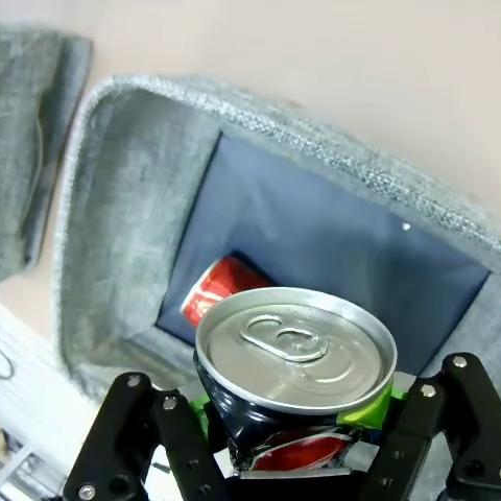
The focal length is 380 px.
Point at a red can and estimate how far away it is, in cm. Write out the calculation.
Pixel: (227, 277)
Endpoints: (181, 307), (250, 269)
Size in pixels = √((250 - 181)² + (307 - 269)²) = 79 px
Real size ≈ 5.2 cm
Depth = focal length · real size / size in pixels = 380 · 5.2 / 79 = 25.0 cm
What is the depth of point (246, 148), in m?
0.244
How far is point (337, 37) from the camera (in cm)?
21.7
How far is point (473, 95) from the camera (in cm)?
21.1
